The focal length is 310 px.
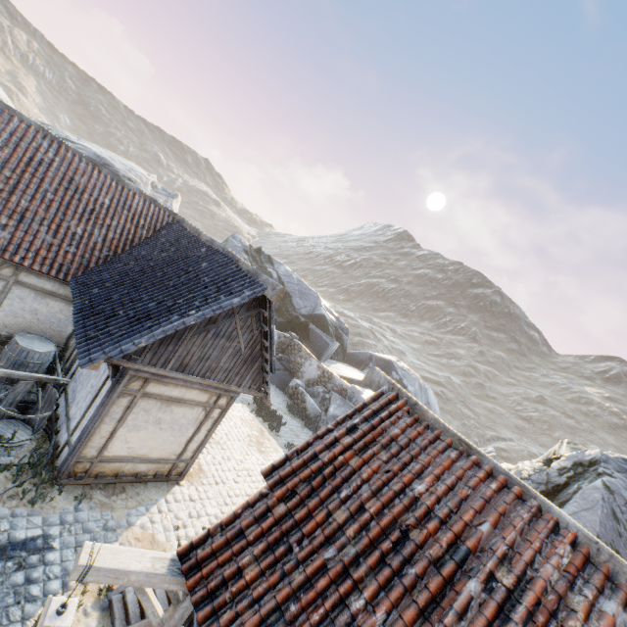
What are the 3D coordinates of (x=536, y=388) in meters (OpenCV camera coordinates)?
(48.12, 16.18, 67.69)

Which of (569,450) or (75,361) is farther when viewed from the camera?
(569,450)

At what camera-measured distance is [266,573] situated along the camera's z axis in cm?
352

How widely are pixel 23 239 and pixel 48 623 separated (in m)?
8.50

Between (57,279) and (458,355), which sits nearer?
(57,279)

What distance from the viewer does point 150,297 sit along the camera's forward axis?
7395 millimetres

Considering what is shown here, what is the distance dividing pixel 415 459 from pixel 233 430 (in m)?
9.92

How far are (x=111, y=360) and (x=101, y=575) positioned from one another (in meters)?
3.94

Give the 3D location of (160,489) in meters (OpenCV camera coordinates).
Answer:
(-3.97, 4.55, 8.11)

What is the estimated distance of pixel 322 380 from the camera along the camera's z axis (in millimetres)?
20000

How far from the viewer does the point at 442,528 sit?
12.2 ft

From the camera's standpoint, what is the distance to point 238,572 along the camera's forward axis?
352 centimetres

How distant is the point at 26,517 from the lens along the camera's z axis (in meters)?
5.81

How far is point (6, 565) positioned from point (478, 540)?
23.5 feet

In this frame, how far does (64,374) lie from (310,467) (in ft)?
27.0

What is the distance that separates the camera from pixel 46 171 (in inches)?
351

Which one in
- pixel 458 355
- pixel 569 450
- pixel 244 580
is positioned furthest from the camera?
pixel 458 355

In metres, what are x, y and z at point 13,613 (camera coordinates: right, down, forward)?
(-4.44, 4.44, 4.63)

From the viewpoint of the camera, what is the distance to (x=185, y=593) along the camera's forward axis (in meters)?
3.77

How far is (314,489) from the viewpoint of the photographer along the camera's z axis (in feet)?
13.7

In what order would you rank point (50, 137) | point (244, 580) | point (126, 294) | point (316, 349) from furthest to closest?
point (316, 349) > point (50, 137) > point (126, 294) > point (244, 580)

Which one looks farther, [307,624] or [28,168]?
[28,168]

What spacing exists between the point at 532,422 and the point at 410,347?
2357 centimetres
